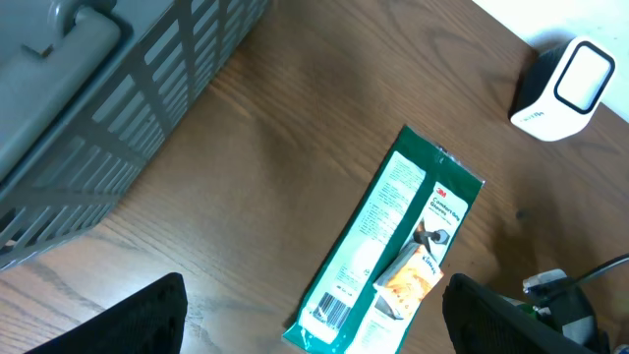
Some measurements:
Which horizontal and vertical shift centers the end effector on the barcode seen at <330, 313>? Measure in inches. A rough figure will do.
1 right and 9 down
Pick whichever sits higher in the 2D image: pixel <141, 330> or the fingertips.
the fingertips
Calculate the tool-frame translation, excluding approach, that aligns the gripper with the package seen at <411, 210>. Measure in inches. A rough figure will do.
5 right and 6 down
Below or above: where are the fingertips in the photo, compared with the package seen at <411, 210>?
below
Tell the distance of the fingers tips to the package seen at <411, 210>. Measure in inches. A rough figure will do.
13
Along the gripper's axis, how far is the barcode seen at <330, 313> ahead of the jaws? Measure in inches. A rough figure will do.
7
